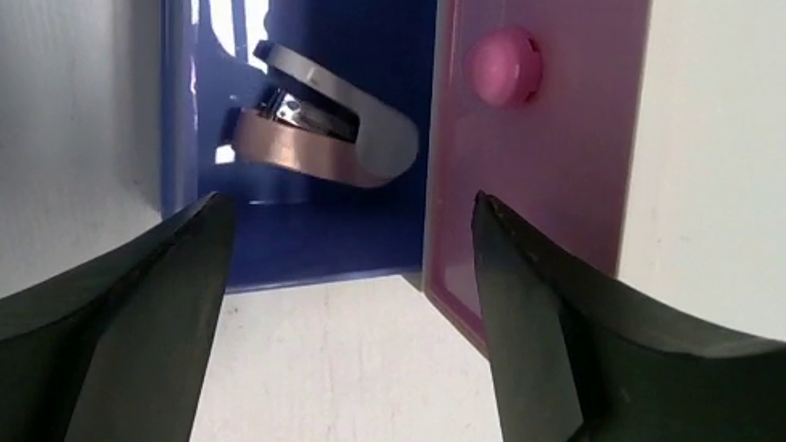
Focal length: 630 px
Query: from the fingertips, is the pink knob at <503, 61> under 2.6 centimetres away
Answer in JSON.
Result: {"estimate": false}
